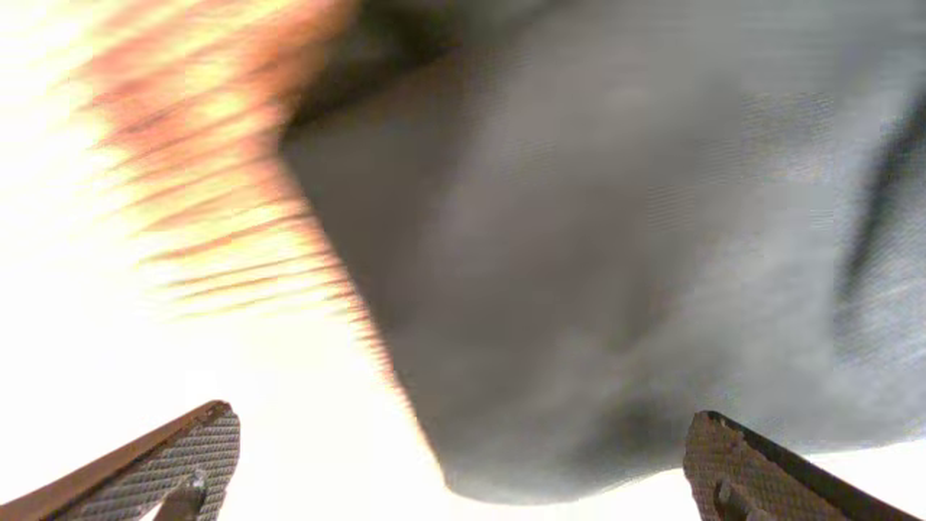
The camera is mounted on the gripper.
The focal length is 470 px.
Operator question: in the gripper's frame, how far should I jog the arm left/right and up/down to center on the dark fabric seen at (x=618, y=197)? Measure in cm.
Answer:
Right 4.6 cm and up 2.9 cm
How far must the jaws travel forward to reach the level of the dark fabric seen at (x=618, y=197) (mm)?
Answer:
Approximately 61 mm
